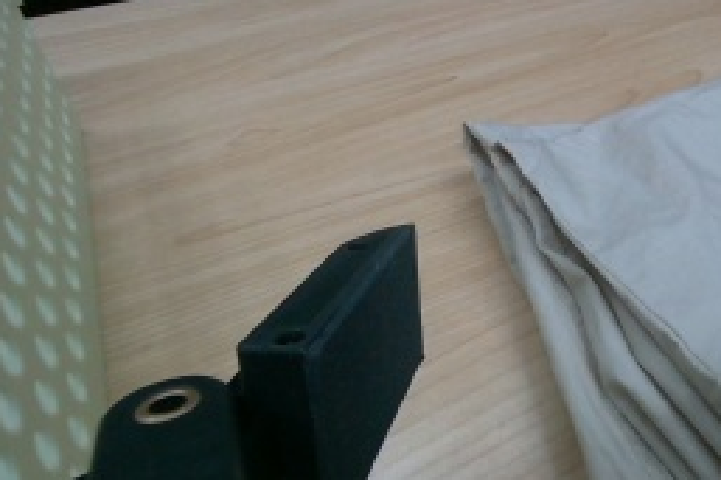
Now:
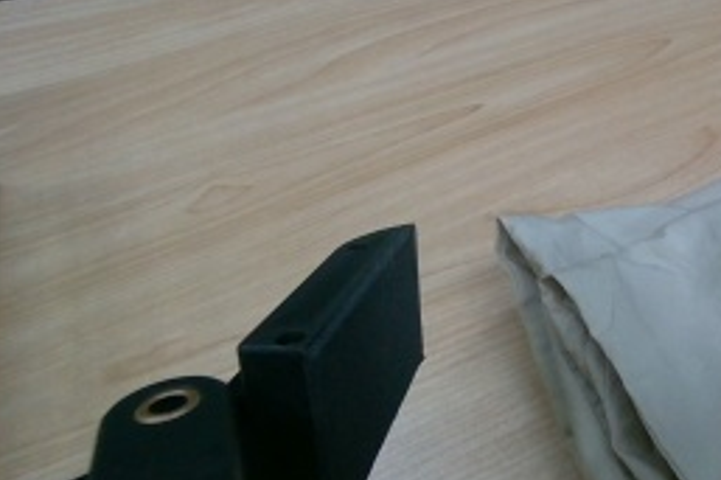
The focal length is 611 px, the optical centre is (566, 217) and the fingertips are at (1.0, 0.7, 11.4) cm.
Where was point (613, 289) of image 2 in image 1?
[541, 154]
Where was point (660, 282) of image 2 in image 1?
[577, 155]
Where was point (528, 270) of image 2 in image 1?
[485, 156]
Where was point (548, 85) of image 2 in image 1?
[509, 63]
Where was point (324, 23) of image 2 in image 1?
[331, 24]
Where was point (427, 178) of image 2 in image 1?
[414, 122]
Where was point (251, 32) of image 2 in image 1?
[273, 30]
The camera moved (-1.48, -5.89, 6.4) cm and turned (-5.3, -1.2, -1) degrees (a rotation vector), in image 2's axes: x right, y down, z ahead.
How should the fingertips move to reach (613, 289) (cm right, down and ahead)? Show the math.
In image 1: (541, 154)
Lens distortion: small
With the camera's turn undone = (541, 154) rotated by (5.3, 1.2, 1) degrees = (555, 96)
Parallax in y = 96 - 289 = -193 px
Pixels from centre = 96 - 217 = -121 px
Depth = (focal length × move down - pixels from centre × move ahead) / parallax = (611 × (-5.89) - (-121) × 6.4) / (-193) = (-3598.79 - (-774.4)) / (-193) = -2824.39 / (-193) = 14.6 cm
Right of the camera = (x - centre x) × depth / focal length = (613 - 566) × 14.6 / 611 = 1.1 cm
Down from the camera = (y - centre y) × depth / focal length = (289 - 217) × 14.6 / 611 = 1.7 cm
Offset = (right, down, depth) - fingertips = (1.1, 1.7, 14.6) - (1.0, 0.7, 11.4) = (0.1, 1.0, 3.2) cm
Between the fingers? no
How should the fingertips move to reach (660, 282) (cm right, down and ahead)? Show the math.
In image 1: (577, 155)
Lens distortion: small
With the camera's turn undone = (577, 155) rotated by (5.3, 1.2, 1) degrees = (592, 97)
Parallax in y = 97 - 282 = -185 px
Pixels from centre = 97 - 217 = -120 px
Depth = (focal length × move down - pixels from centre × move ahead) / parallax = (611 × (-5.89) - (-120) × 6.4) / (-185) = (-3598.79 - (-768)) / (-185) = -2830.79 / (-185) = 15.3 cm
Right of the camera = (x - centre x) × depth / focal length = (660 - 566) × 15.3 / 611 = 2.4 cm
Down from the camera = (y - centre y) × depth / focal length = (282 - 217) × 15.3 / 611 = 1.6 cm
Offset = (right, down, depth) - fingertips = (2.4, 1.6, 15.3) - (1.0, 0.7, 11.4) = (1.4, 0.9, 3.9) cm
Between the fingers? no
